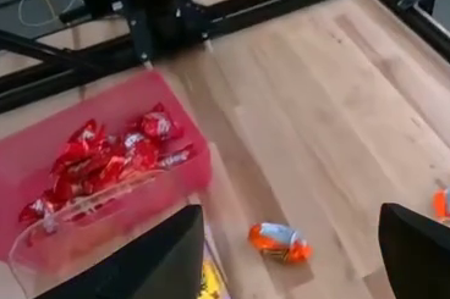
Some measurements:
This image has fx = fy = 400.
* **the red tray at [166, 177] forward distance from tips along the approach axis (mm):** 304
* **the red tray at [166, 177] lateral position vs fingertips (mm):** 113 left
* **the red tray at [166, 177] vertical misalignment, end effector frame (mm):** 124 down
